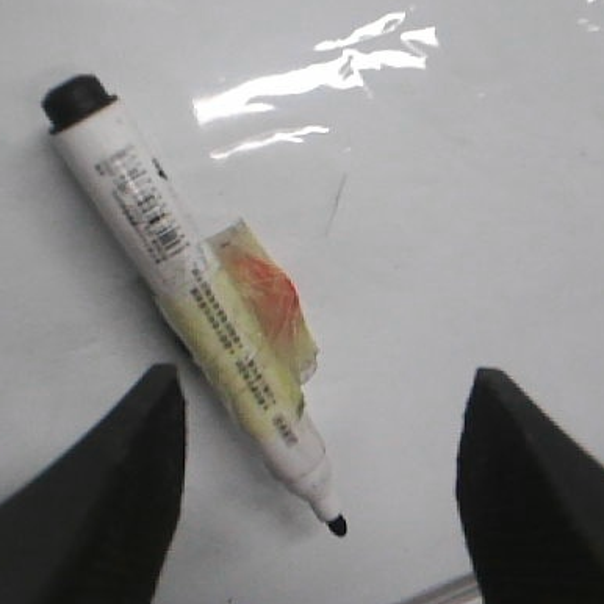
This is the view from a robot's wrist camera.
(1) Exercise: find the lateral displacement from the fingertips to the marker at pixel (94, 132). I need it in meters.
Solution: left by 0.047 meters
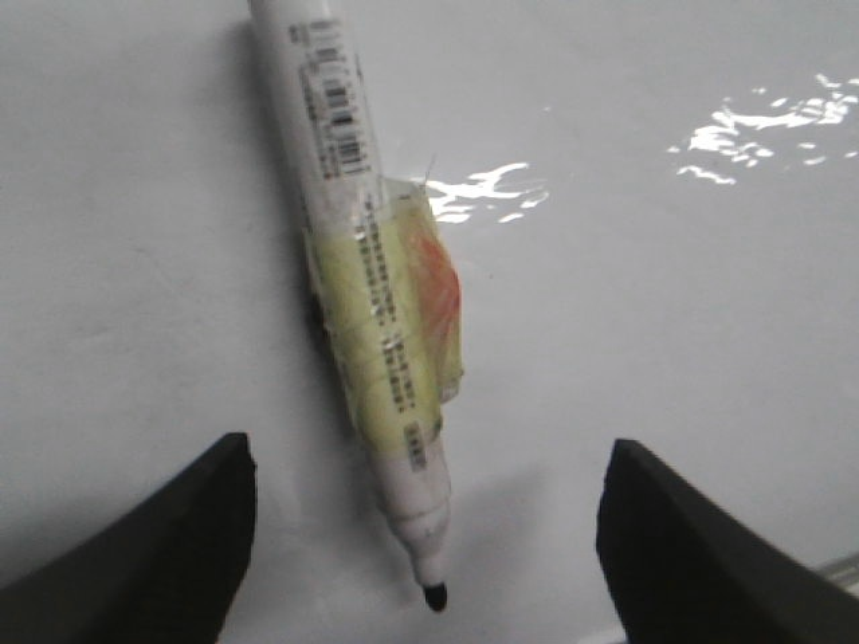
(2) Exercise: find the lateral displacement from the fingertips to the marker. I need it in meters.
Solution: left by 0.008 meters
